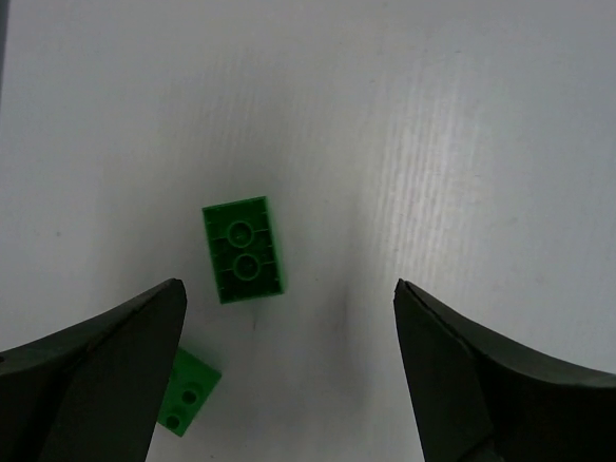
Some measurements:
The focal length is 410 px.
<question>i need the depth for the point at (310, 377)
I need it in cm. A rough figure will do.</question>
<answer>Roughly 22 centimeters from the viewpoint.</answer>
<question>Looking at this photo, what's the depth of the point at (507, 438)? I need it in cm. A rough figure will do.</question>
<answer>Somewhere near 7 centimeters.</answer>
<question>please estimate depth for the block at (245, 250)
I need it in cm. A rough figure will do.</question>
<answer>Roughly 20 centimeters.</answer>
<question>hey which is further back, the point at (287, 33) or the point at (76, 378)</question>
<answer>The farther one is the point at (287, 33).</answer>
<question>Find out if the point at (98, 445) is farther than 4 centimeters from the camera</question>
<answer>Yes.</answer>
